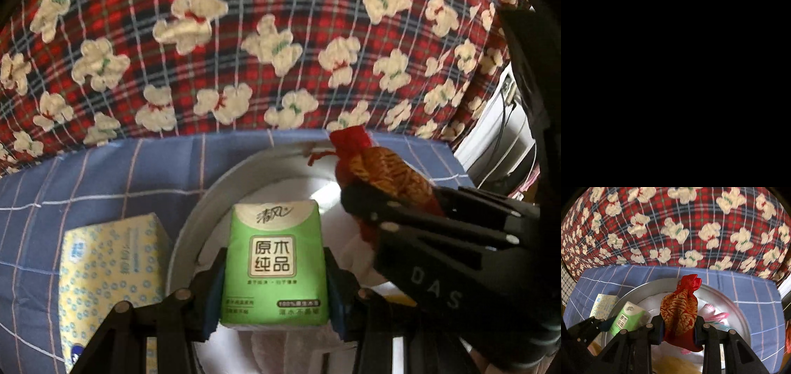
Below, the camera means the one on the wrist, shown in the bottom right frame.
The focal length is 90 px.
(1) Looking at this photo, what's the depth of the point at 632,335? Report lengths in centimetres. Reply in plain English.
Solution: The point at 632,335 sits 6.7 centimetres from the camera.
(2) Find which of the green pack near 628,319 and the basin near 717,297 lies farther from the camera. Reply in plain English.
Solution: In this photo, of the green pack near 628,319 and the basin near 717,297, the more distant one is the basin.
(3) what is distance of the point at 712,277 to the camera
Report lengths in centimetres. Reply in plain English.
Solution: In this image, the depth of the point at 712,277 is roughly 25.6 centimetres.
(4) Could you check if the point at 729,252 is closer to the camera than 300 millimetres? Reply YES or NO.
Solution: YES
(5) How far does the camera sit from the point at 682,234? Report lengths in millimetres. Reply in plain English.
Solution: The range from the camera to the point at 682,234 is 203 millimetres.
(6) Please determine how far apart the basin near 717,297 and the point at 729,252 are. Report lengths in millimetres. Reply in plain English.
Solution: The distance from the basin near 717,297 to the point at 729,252 is 151 millimetres.
